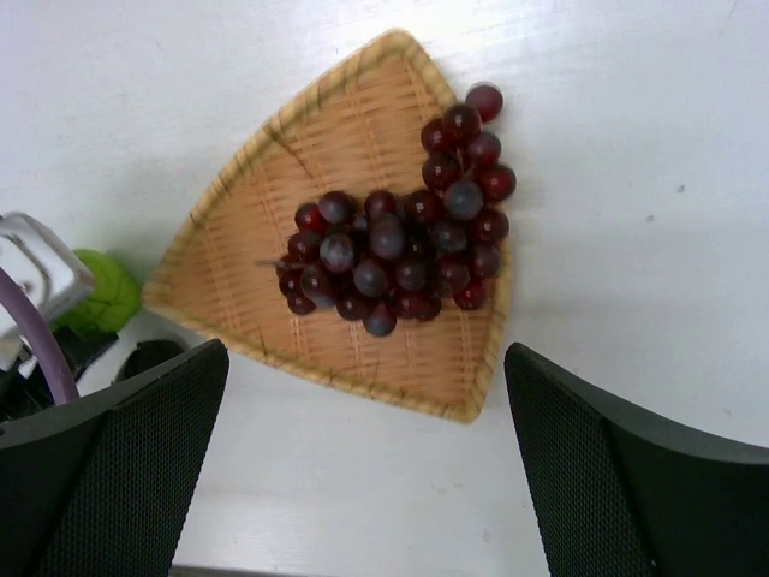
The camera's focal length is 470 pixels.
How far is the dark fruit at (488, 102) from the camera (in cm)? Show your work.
True size ≈ 1.9 cm
Edge pixels: (474, 86), (498, 113)
Size in the image = √((498 − 474)² + (113 − 86)²) = 36 px
Distance = focal length × true size ÷ size in the image = 470 × 1.9 ÷ 36 = 24.8 cm
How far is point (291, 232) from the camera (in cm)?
31.2
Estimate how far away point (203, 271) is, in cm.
30.6
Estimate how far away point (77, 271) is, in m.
0.214
